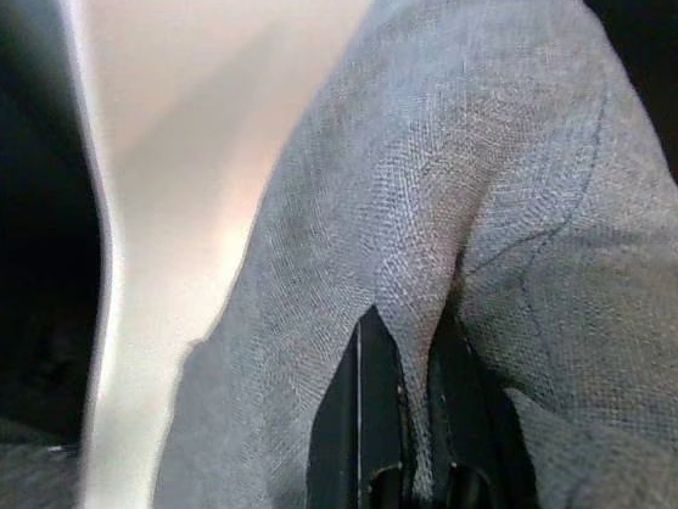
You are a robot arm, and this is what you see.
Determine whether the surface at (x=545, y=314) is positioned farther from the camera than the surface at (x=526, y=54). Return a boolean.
false

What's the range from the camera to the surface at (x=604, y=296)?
8.4 cm

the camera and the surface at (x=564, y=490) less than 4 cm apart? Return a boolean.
false

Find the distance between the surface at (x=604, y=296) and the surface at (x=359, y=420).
4.7 cm

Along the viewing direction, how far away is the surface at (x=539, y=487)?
6.4 cm

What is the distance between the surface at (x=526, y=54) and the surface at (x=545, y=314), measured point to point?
6.0 cm

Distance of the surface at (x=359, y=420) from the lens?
7.4 cm

